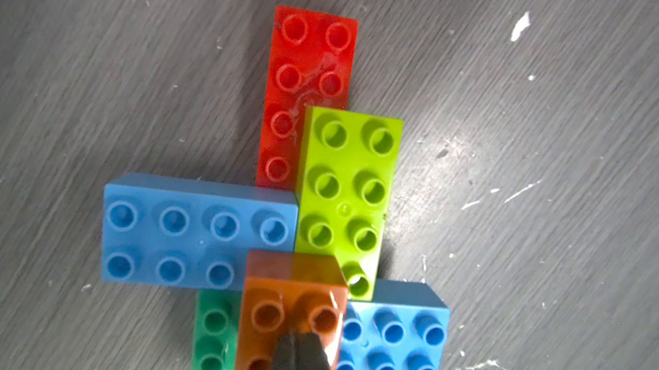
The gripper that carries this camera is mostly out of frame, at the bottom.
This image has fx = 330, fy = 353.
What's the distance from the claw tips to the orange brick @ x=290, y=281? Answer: Approximately 2.0 cm.
